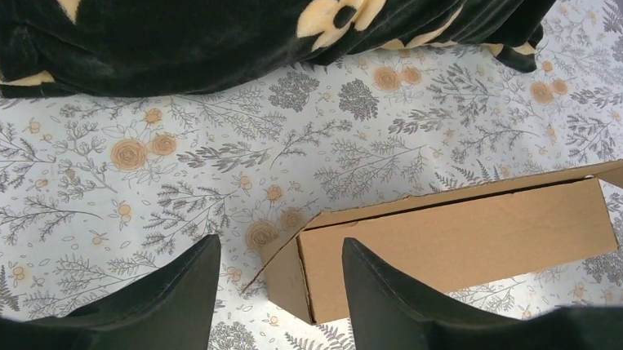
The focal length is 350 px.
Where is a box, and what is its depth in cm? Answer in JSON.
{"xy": [468, 237], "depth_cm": 25.1}
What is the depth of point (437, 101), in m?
0.505
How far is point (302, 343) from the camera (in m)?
0.388
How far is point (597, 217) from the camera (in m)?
0.275
